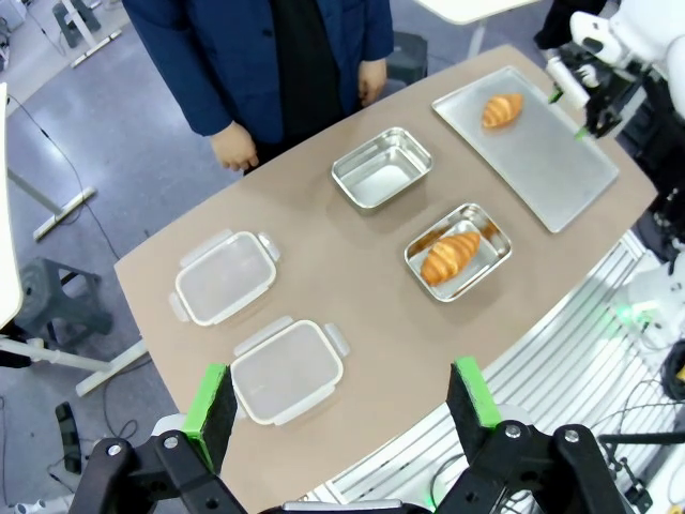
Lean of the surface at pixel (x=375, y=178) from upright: 88°
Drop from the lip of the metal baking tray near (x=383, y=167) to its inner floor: 52 mm
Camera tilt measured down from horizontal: 70°
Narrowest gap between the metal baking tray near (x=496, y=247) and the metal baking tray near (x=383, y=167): 88 mm
